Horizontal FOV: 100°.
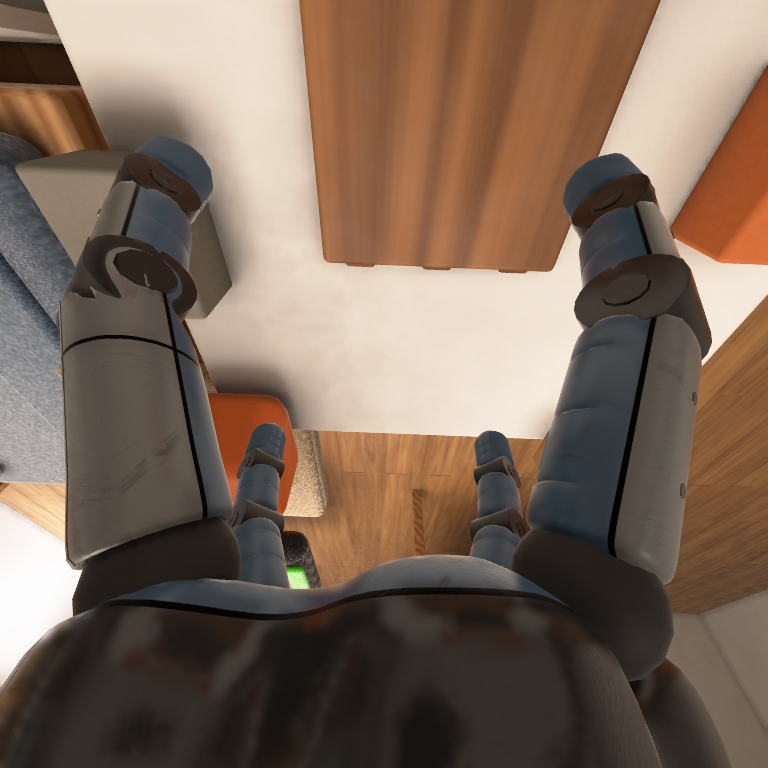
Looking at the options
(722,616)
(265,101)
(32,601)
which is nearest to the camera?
(265,101)

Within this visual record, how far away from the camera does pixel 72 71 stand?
0.711 meters

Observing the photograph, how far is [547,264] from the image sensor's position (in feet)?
0.855

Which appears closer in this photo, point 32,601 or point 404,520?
point 404,520

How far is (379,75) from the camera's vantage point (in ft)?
0.616

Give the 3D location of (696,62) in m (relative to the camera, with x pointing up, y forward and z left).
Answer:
(0.190, 0.191, -0.185)

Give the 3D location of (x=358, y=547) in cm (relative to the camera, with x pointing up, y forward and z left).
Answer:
(-126.8, 250.7, 19.8)

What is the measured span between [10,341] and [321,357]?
32.08 inches

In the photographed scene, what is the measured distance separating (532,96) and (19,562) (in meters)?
3.602

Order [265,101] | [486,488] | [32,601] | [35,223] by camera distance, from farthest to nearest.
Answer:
1. [32,601]
2. [35,223]
3. [265,101]
4. [486,488]

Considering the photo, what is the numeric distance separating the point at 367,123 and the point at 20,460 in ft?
4.915

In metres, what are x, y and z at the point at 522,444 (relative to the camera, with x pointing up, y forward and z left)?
(-0.296, 1.580, -0.677)

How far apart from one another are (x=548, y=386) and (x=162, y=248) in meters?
0.385

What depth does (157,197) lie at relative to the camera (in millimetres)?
71

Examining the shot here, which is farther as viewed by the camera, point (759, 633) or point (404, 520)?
point (759, 633)

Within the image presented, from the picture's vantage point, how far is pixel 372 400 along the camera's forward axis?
0.392 m

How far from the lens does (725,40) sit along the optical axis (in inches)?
7.28

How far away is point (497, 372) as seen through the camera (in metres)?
0.357

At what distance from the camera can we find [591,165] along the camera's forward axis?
3.48 inches

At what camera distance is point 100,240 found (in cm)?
5.5

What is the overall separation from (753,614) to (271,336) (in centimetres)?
504.9

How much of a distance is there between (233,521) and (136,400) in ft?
0.311

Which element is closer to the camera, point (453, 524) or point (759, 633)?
point (453, 524)
